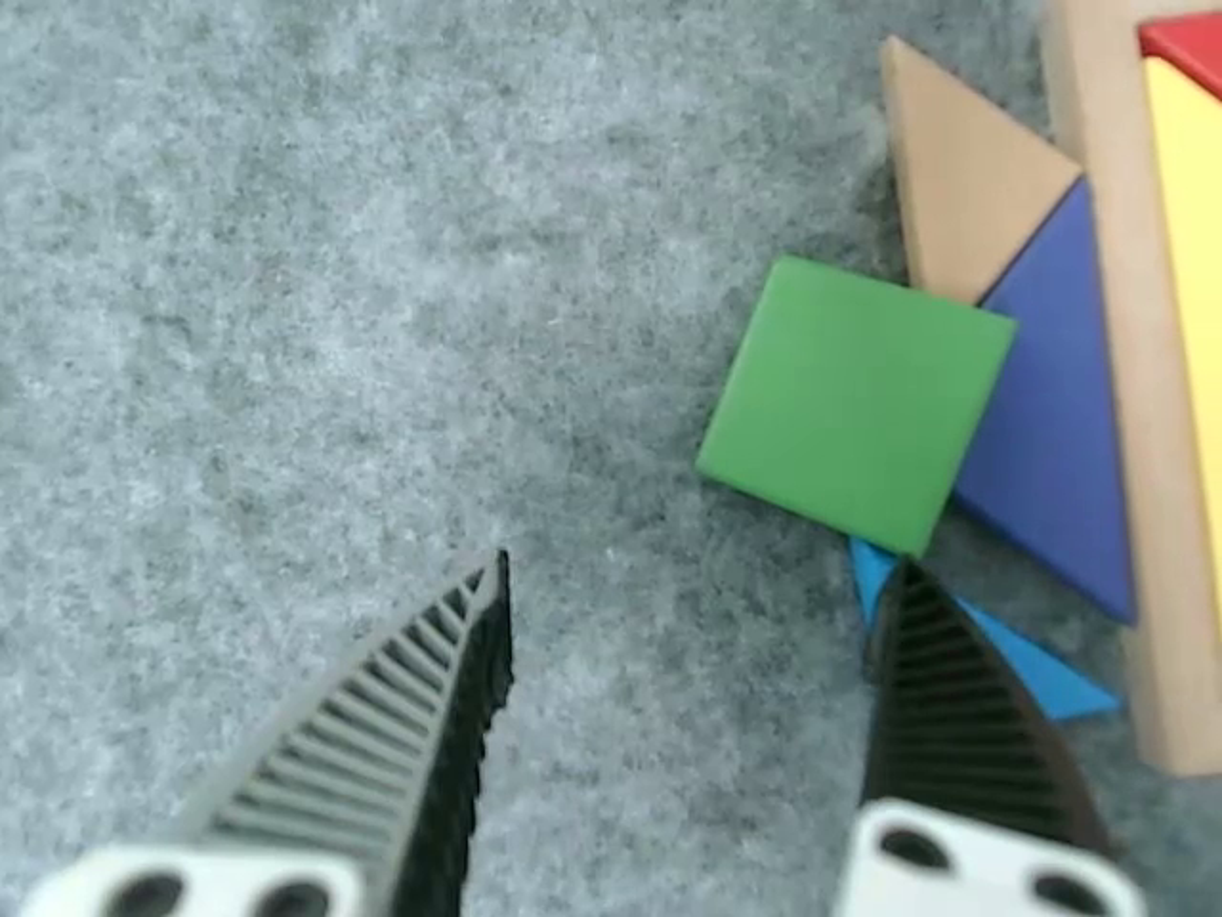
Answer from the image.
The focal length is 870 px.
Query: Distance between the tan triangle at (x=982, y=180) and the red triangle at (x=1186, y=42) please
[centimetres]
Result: Looks like 3.3 cm.
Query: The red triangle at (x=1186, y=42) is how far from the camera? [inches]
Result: Roughly 4.8 in.
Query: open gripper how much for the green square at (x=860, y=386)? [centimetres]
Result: Something like 3.4 cm.
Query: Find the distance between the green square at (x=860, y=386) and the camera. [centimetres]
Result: 12.2 cm.
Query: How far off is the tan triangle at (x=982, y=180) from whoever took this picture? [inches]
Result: About 5.0 in from the camera.
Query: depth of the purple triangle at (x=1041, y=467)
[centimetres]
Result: It's roughly 12.7 cm from the lens.
